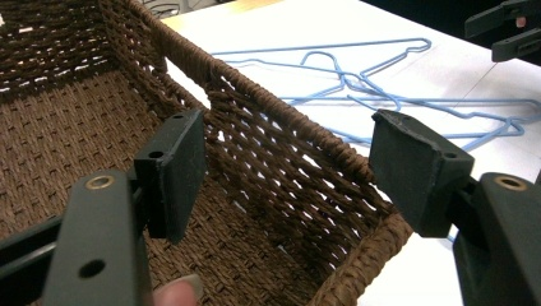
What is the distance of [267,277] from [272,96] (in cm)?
12.7

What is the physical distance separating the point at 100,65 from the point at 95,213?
0.353 meters

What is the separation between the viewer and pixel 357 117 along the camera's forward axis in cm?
33.6

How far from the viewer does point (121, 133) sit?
27.9 cm

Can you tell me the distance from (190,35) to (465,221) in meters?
0.458

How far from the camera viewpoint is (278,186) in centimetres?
18.0

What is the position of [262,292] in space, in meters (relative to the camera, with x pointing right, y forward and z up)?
(-0.006, 0.190, -0.096)

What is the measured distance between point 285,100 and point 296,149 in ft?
0.663

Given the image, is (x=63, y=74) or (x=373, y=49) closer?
(x=63, y=74)

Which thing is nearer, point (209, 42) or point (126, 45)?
point (126, 45)

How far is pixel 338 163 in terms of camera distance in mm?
133

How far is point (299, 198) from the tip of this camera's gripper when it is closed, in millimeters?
71

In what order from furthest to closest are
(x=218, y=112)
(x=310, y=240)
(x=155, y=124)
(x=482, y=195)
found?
(x=155, y=124) > (x=218, y=112) > (x=310, y=240) > (x=482, y=195)

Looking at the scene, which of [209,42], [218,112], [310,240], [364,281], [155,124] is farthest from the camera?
[209,42]

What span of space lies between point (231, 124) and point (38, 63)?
0.883 feet

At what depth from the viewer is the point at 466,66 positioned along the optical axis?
0.443m

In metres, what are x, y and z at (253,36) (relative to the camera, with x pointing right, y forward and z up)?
(-0.028, 0.455, 0.193)

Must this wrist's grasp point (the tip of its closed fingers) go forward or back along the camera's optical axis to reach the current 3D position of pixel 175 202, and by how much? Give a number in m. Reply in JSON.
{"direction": "back", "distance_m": 0.026}

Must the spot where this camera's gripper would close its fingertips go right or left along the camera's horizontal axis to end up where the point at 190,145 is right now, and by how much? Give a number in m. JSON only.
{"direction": "left", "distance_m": 0.032}

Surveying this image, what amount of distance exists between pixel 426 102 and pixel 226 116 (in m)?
0.297

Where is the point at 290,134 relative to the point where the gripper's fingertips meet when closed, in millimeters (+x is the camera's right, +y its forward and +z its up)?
(6, 46, 6)

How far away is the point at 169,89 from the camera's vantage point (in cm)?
25.2

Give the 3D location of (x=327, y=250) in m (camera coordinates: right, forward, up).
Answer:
(0.035, 0.172, -0.061)

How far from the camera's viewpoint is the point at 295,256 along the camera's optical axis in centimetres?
20.6

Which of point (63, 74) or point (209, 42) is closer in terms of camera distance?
point (63, 74)

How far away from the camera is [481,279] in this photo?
0.206 feet

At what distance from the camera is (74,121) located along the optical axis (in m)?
0.284
